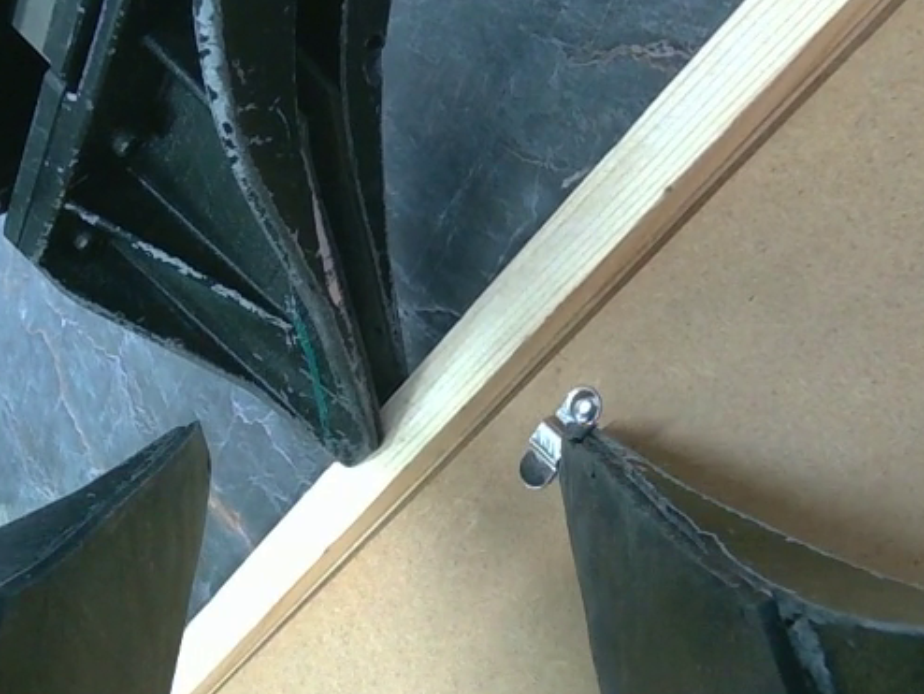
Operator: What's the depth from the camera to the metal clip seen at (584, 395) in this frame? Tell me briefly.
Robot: 15.5 centimetres, roughly.
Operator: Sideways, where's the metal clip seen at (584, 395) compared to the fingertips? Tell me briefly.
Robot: It comes to 3.9 centimetres right.
